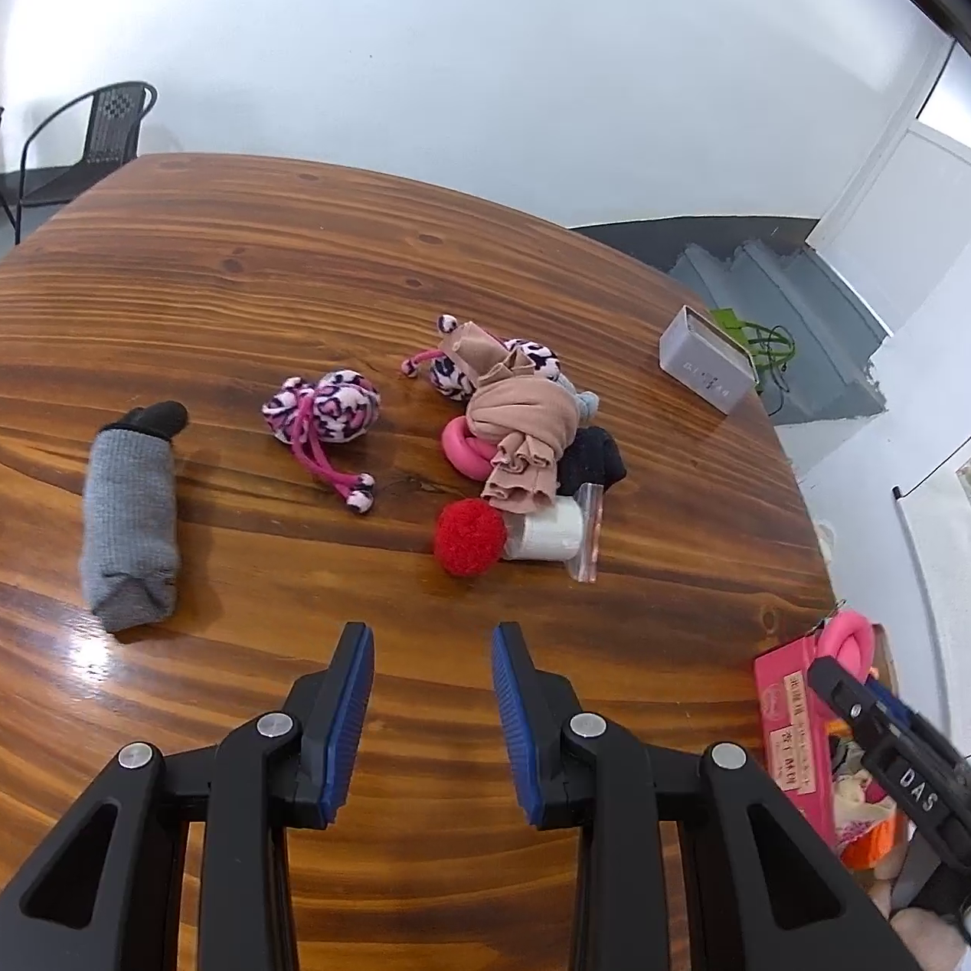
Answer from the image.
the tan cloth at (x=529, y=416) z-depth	9.8 inches
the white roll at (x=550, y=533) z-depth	10.1 inches
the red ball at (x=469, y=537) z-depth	9.4 inches
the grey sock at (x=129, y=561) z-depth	6.9 inches
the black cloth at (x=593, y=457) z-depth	11.0 inches
